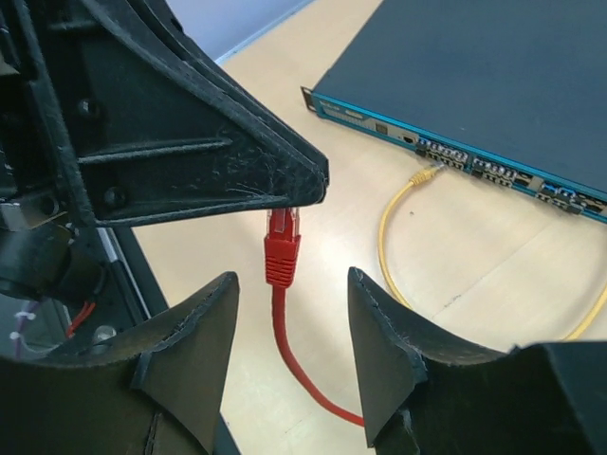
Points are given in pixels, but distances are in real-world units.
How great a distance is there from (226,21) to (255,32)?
2.21 inches

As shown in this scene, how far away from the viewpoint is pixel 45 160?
12.5 centimetres

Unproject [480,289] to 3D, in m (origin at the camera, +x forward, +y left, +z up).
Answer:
(0.364, -0.171, -0.058)

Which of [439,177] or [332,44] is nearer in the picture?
[439,177]

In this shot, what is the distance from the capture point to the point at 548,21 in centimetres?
42.8

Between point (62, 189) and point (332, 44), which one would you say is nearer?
point (62, 189)

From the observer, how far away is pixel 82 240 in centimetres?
50.4

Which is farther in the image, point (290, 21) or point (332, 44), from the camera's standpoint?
point (290, 21)

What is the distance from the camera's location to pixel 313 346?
1.249 feet

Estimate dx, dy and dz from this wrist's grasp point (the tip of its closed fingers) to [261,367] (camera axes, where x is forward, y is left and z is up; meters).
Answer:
(0.236, 0.040, -0.122)

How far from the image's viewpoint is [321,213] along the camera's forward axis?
44.3 cm

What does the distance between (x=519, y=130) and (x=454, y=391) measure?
40.8 centimetres

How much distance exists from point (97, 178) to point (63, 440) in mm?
99

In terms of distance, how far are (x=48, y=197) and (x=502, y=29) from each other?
0.50 metres

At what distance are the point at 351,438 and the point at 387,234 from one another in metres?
0.20

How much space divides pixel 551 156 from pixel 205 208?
362 mm

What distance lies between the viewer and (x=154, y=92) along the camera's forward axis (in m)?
0.12

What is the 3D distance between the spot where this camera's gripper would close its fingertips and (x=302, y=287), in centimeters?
26.5

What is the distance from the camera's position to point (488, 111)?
0.40 m

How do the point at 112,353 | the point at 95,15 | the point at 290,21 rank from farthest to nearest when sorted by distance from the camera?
the point at 290,21 > the point at 95,15 > the point at 112,353

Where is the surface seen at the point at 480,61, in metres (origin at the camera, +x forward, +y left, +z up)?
(0.429, -0.202, 0.196)

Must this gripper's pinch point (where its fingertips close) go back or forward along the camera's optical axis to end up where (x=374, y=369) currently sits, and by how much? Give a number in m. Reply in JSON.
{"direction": "back", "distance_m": 0.061}

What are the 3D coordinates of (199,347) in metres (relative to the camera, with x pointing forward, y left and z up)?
(0.092, 0.026, -0.029)

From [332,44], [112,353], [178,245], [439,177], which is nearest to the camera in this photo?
[112,353]

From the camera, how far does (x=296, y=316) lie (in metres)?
0.40

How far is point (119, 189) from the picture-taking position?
13.4 centimetres

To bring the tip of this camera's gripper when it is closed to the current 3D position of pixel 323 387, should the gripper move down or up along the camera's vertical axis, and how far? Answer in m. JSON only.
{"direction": "down", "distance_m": 0.133}
